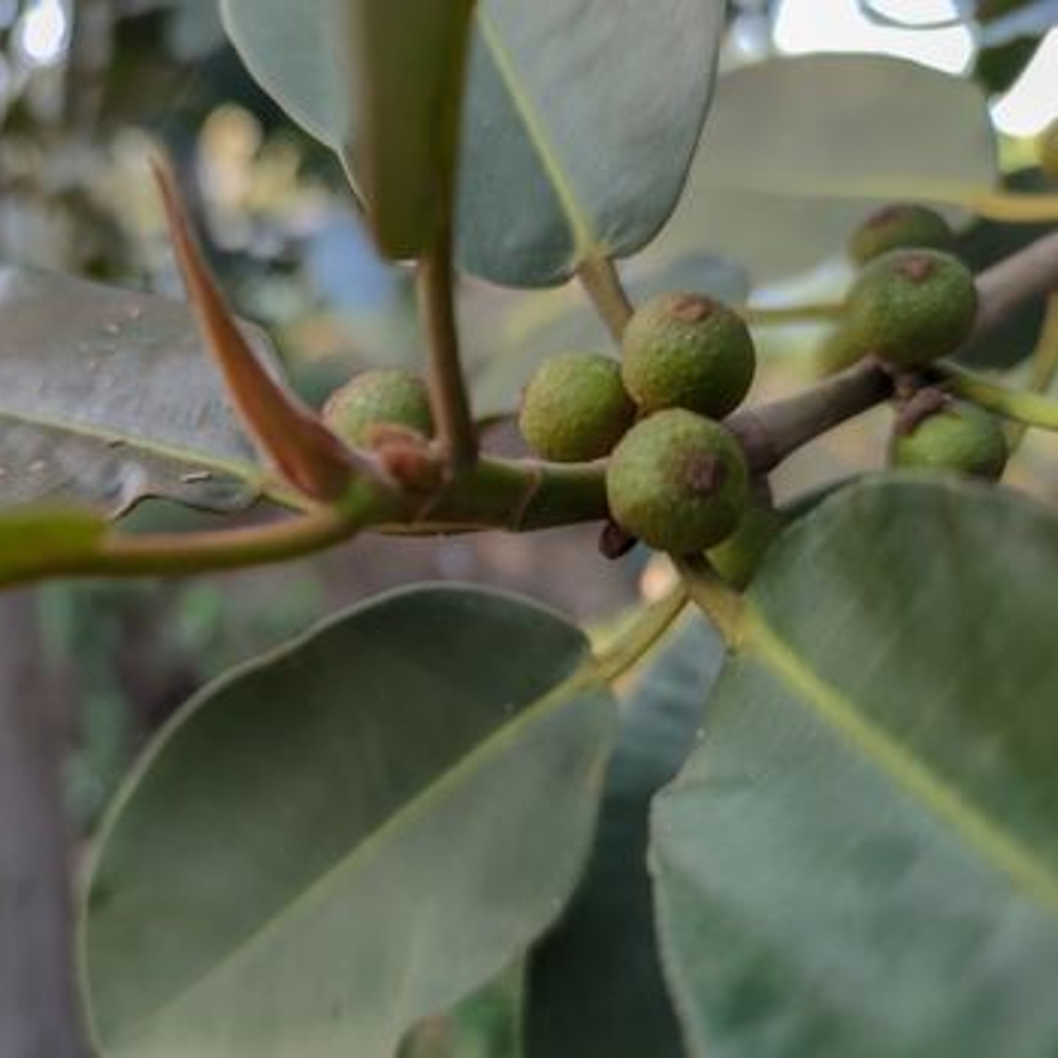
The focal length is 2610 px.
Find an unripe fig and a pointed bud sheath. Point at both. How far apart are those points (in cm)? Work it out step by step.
Unripe fig: at (678, 482), depth: about 18.9 cm
Pointed bud sheath: at (252, 376), depth: about 17.1 cm
Offset in the image plane: about 3.1 cm
Depth offset = 18.9 - 17.1 = 1.8 cm
Total distance = sqrt(offset in the image plane^2 + depth offset^2) = sqrt(3.1^2 + 1.8^2) = 3.6 cm
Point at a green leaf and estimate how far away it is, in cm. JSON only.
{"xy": [31, 406], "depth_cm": 22.5}
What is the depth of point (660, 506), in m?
0.19
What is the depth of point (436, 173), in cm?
16.7
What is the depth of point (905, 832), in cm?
17.5
